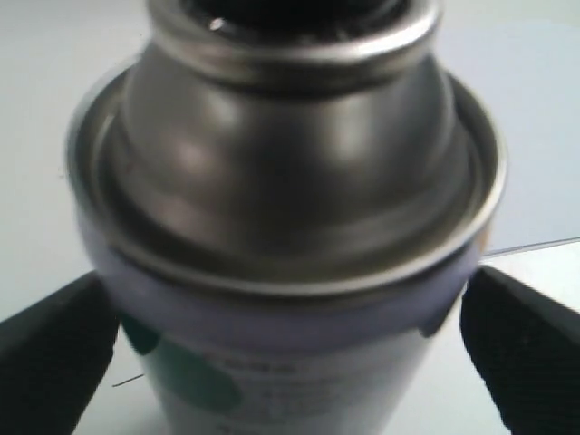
Is pixel (48, 360) less than 10 centimeters away from where the picture was taken?
yes

What's the depth to pixel (525, 166)? Tell me briefly.
Close to 25.2 centimeters.

Of pixel (480, 341) and pixel (91, 206), which sits deeper in the scene? Tell me briefly.
Pixel (91, 206) lies farther out.

Which one is more distant from the lens: pixel (489, 227) or pixel (490, 100)? Tell me briefly.
It's pixel (490, 100).

Camera distance of pixel (125, 420)? Tell me briefly.
Close to 15.5 centimeters.

For the log: distance between pixel (91, 206) and pixel (525, 166)? Tell me briefly.
About 23.2 centimeters.

